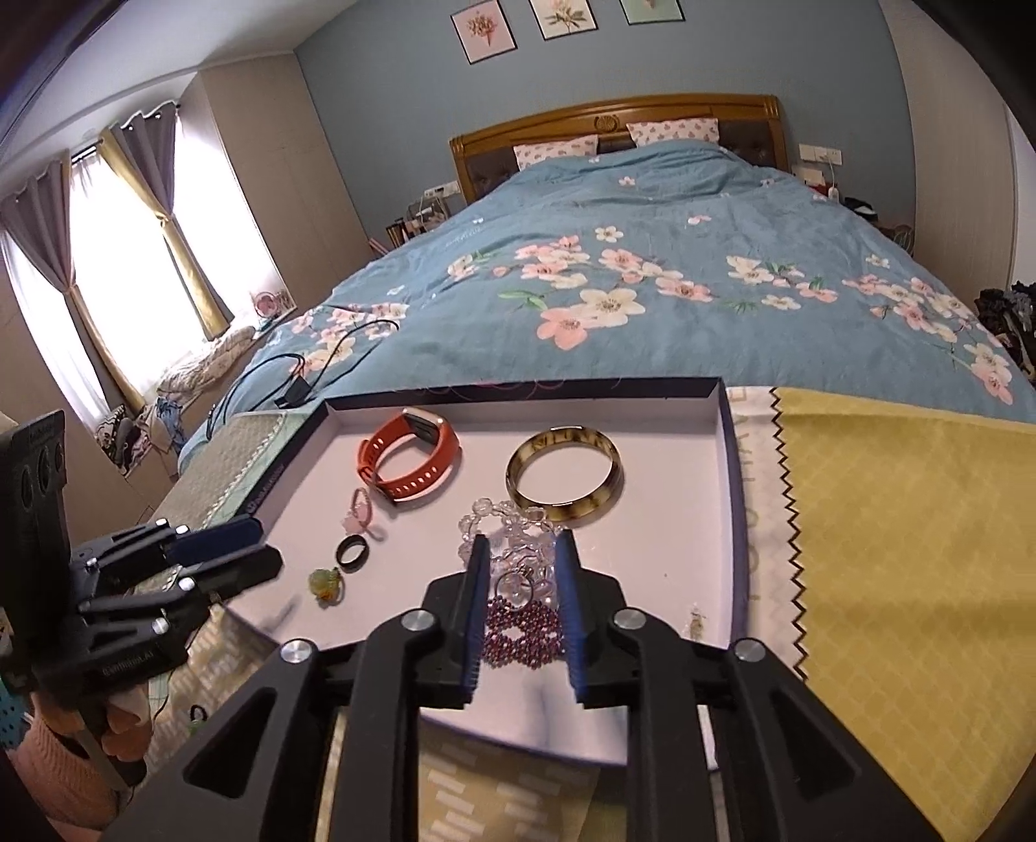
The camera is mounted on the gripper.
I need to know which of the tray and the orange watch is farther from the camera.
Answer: orange watch
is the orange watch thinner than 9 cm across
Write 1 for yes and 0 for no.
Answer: 1
